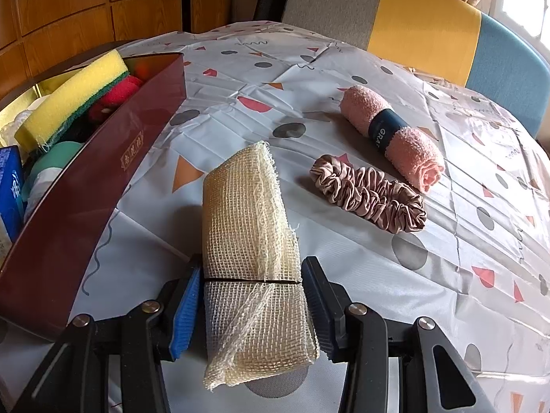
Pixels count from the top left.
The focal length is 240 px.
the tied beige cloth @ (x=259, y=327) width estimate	4.1 cm.
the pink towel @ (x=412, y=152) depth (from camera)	16.0 cm.
